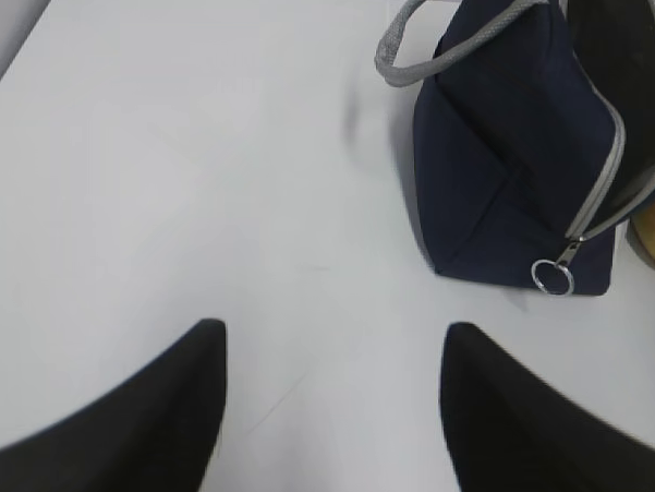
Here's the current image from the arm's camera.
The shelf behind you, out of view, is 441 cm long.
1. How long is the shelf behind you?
The shelf behind you is 441 cm long.
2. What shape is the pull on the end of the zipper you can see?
A round ring
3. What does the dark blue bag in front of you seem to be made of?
It seems to be made of fabric.
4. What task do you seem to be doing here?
Handling a bag on a table
5. i need the depth for pixel (251,352)
Roughly 35.3cm
6. Okay, how far behind the lunch bag at (514,172) does pixel (180,76) sit?
Roughly 17.0cm
